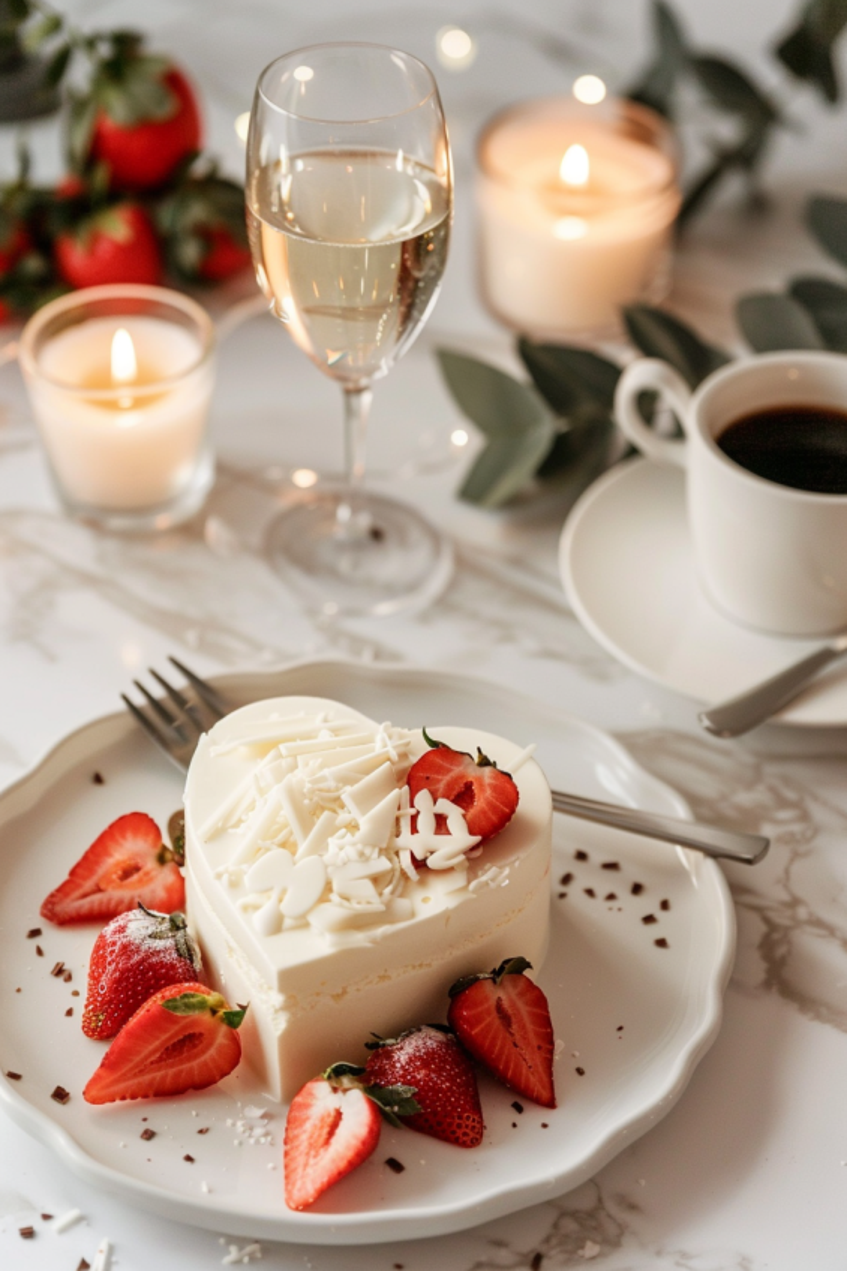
**Question:** Please report the distance between the lens and the champagne glass at 351,290. Tell me briefly.
**Answer:** 63.1 cm, roughly.

**Question:** Please report the distance between the lens and the strawberry with green leaves at 170,1046. Tell me briefly.
**Answer:** 54.8 cm, roughly.

**Question:** Please report the distance between the lens and the spot at pixel 718,531. Tell me briefly.
**Answer:** 68.7 cm, roughly.

**Question:** Please report the distance between the lens and the spot at pixel 45,360. Tell me briefly.
**Answer:** 75.4 cm, roughly.

**Question:** Please report the distance between the lens and the silver fork at 212,708. Tell me briefly.
**Answer:** 65.1 cm, roughly.

**Question:** Please report the distance between the lens and the white mousse cake at 350,880. Tell me briefly.
**Answer:** 54.9 cm, roughly.

**Question:** Range to the spot at pixel 657,185? Tell me briefly.
**Answer:** I'd estimate 82.8 cm.

